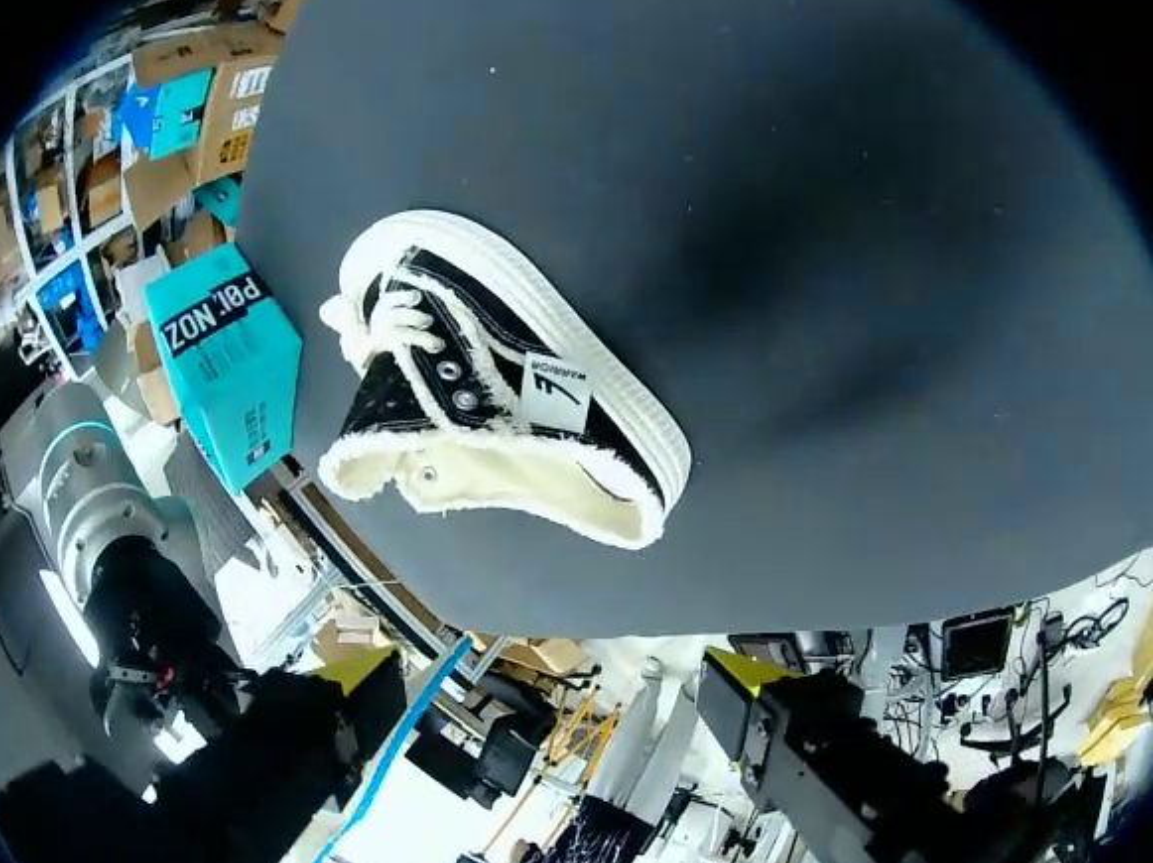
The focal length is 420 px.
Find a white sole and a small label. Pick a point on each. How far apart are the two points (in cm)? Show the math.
White sole: at (453, 237), depth ≈ 19.3 cm
Small label: at (554, 385), depth ≈ 19.2 cm
Difference across the image ≈ 10.5 cm
Depth difference = 19.3 - 19.2 = 0.1 cm
Distance = sqrt(difference across the image^2 + depth difference^2) = sqrt(10.5^2 + 0.1^2) = 10.5 cm
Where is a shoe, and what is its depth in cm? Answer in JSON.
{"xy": [493, 403], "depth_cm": 18.1}
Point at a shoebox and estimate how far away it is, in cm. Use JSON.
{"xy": [229, 346], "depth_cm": 34.3}
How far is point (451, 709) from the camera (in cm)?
265.7
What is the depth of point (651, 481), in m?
0.208
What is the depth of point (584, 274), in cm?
19.6
